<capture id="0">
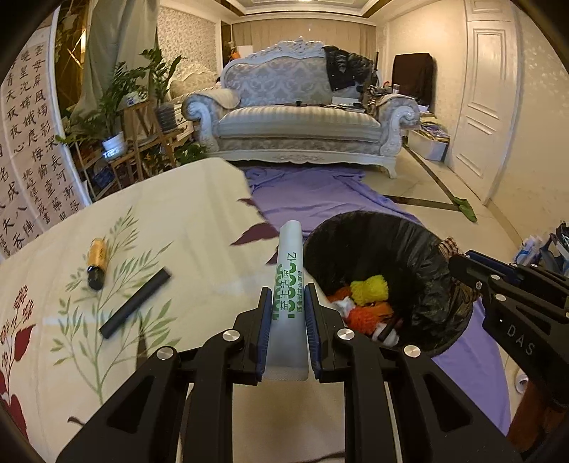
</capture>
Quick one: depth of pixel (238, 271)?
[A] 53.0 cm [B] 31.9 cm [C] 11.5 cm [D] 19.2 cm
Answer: [D]
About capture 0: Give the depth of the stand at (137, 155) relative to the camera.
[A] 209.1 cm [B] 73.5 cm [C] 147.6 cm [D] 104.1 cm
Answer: [D]
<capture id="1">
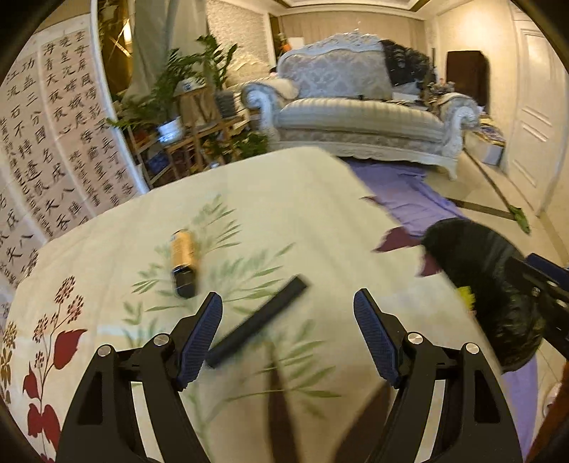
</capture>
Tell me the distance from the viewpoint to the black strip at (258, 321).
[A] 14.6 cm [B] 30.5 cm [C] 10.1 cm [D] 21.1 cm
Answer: [A]
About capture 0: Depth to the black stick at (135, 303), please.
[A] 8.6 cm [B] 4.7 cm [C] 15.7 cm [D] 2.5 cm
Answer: [C]
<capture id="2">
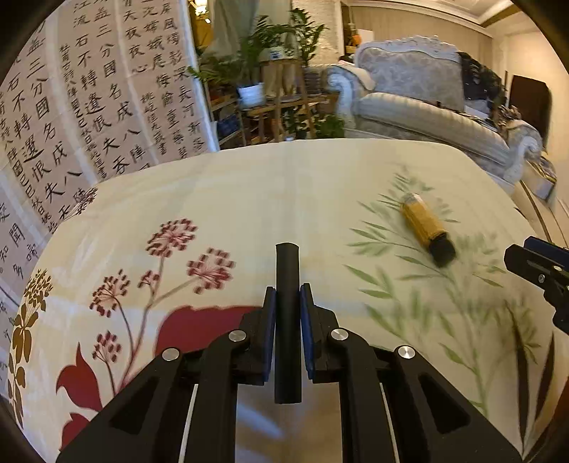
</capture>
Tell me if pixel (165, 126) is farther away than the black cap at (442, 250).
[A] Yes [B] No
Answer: [A]
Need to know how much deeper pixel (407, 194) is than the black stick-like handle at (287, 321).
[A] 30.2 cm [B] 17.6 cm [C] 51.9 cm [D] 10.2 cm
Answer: [D]
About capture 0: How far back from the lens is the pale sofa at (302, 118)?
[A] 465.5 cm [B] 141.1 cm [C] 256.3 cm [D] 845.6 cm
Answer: [B]
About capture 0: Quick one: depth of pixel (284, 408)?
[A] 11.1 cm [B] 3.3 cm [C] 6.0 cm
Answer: [A]
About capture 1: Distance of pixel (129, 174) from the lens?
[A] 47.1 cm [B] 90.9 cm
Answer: [B]
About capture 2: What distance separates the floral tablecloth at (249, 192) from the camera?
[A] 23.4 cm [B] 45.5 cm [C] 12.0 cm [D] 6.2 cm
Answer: [A]
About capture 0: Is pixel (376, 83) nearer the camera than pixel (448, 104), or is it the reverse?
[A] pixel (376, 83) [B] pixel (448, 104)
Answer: [A]
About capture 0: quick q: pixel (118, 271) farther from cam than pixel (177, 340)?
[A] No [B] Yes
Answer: [B]
